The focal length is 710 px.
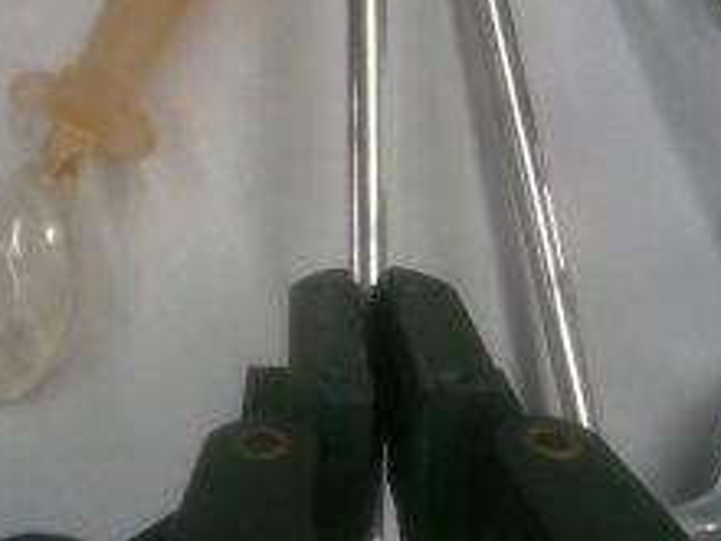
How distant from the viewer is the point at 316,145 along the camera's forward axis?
144mm

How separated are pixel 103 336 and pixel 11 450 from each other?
2.6 centimetres

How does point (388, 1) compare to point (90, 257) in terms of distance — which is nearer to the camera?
point (90, 257)

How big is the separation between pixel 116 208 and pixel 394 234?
55mm

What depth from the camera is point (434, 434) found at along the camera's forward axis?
0.073 m

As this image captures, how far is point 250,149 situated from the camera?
0.464 ft

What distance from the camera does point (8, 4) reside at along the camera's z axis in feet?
0.449

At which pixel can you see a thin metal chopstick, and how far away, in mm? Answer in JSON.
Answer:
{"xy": [365, 83], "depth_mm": 147}

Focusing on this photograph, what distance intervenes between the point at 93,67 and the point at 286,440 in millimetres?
88

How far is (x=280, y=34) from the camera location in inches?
5.77

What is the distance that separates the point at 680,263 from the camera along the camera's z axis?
0.154 meters

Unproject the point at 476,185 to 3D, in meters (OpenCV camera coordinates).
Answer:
(0.023, -0.017, 0.149)

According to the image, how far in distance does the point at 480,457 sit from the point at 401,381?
13 mm

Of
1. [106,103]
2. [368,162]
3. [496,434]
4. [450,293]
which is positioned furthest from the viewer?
[368,162]

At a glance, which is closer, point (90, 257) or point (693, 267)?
point (90, 257)

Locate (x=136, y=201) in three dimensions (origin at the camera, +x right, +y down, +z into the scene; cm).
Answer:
(-4.4, -1.3, 13.5)

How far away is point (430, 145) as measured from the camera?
0.148m

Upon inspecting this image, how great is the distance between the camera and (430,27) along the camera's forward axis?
0.153 metres
